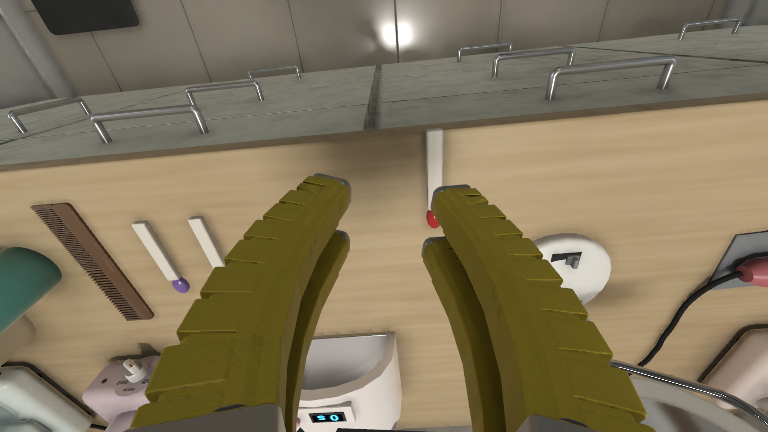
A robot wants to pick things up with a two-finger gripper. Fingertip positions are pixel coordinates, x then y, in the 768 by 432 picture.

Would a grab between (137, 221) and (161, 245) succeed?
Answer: No

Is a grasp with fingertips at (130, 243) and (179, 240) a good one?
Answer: Yes

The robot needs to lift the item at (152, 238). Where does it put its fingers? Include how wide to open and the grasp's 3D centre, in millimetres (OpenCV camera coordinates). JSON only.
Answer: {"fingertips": [[150, 259], [180, 257]], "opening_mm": 35, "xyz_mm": [-247, 48, 333]}

